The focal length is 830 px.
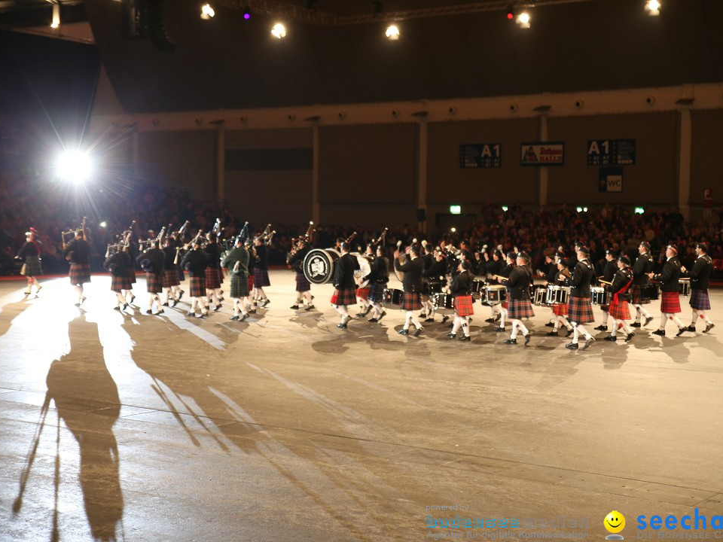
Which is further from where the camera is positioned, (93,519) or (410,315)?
(410,315)

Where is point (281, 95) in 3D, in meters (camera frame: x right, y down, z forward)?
(-3.48, -7.63, 36.11)

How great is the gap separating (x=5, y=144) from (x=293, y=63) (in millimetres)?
11618

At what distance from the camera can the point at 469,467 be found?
22.8ft

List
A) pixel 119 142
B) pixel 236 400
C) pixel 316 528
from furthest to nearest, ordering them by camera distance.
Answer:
1. pixel 119 142
2. pixel 236 400
3. pixel 316 528

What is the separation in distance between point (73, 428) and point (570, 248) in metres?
21.8

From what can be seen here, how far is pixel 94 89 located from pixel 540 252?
20997 millimetres

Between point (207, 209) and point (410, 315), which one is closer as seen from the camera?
point (410, 315)

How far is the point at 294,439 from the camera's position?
307 inches

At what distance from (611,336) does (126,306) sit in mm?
10412

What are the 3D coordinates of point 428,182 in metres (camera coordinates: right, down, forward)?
(2.78, -3.68, 34.56)

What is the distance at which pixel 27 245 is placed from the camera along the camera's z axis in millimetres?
20481

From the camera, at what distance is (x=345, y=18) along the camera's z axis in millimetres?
28103

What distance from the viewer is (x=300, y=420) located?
856cm

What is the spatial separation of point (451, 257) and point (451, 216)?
1691 cm

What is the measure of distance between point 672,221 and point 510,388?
1999 cm

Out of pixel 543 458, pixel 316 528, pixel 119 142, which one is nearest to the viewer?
pixel 316 528

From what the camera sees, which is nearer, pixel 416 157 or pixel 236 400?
pixel 236 400

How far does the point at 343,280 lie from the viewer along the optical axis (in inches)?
615

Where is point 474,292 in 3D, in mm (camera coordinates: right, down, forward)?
(2286, 436, 16847)

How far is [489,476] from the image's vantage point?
669cm

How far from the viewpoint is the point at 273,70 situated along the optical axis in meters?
35.1

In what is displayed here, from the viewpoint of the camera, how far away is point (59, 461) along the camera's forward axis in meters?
7.01
